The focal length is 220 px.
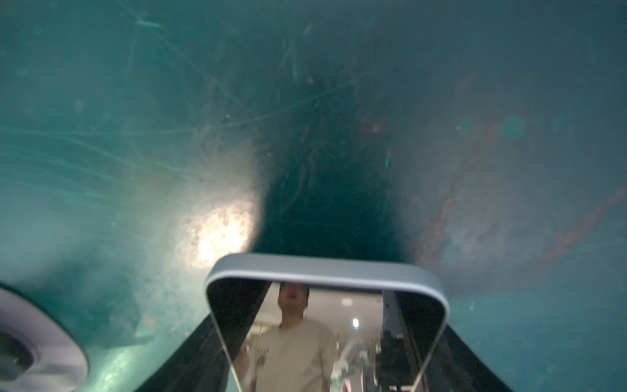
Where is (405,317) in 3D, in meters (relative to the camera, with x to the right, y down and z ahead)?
(0.032, 0.046, 0.079)

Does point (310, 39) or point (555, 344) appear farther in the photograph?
point (555, 344)

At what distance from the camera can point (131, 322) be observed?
11.0 centimetres

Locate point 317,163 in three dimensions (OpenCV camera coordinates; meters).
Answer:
(0.001, -0.006, 0.078)

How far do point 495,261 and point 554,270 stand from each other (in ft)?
0.080

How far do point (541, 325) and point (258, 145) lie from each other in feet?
0.467

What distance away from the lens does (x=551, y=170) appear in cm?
7.5

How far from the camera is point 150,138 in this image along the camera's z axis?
7.8cm

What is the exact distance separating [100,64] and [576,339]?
21.6 centimetres

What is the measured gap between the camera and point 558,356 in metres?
0.104

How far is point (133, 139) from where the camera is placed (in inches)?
3.09

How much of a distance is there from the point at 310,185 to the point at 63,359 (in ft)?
0.552

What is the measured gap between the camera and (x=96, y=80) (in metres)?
0.072

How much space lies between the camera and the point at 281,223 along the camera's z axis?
0.284 ft

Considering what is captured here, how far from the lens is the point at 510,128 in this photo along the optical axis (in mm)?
71

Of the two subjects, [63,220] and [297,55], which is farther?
[63,220]

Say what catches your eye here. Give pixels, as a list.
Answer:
- phone (332, 339)

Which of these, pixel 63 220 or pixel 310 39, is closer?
pixel 310 39
